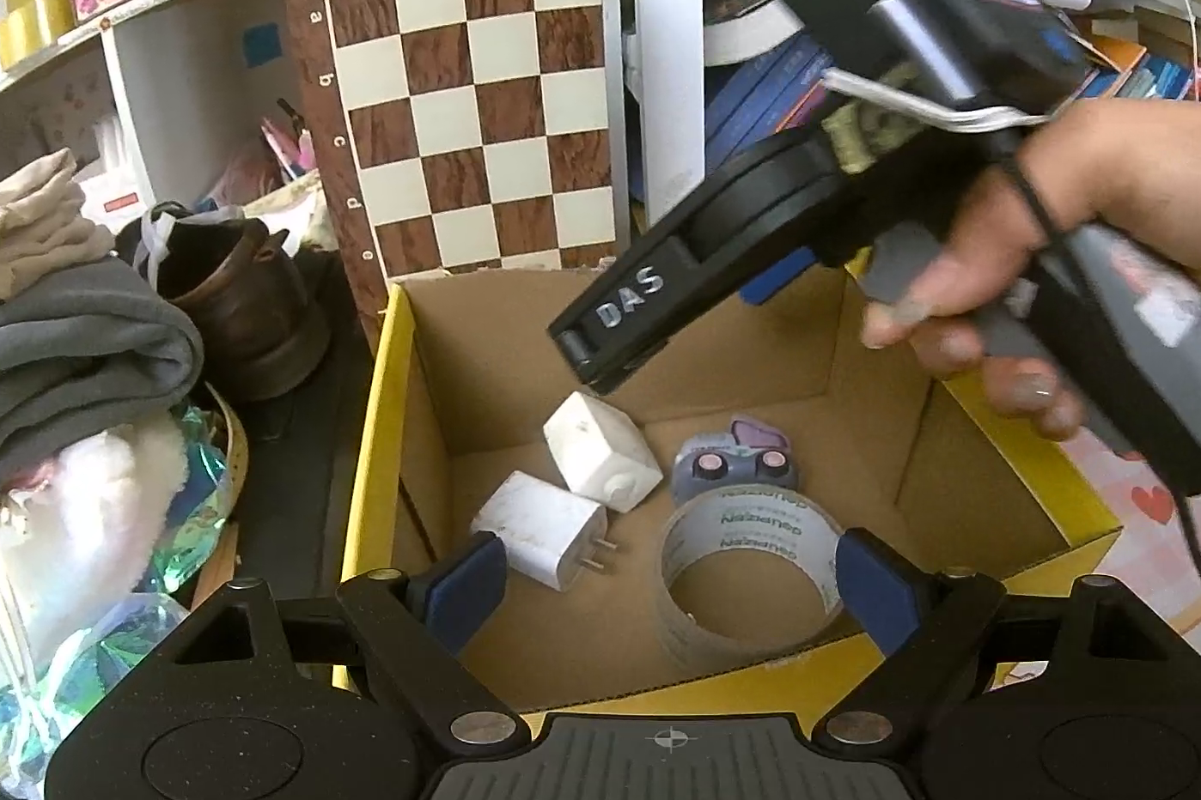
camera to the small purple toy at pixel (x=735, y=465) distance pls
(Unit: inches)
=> The small purple toy at pixel (x=735, y=465) sits about 11.6 inches away.
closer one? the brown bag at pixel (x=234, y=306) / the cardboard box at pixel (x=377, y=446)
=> I'd say the cardboard box.
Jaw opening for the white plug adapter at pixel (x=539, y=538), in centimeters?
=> I'd estimate 6.0 centimeters.
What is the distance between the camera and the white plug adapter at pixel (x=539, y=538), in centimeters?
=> Somewhere near 27.9 centimeters.
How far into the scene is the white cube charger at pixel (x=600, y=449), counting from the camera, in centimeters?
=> Close to 29.8 centimeters.
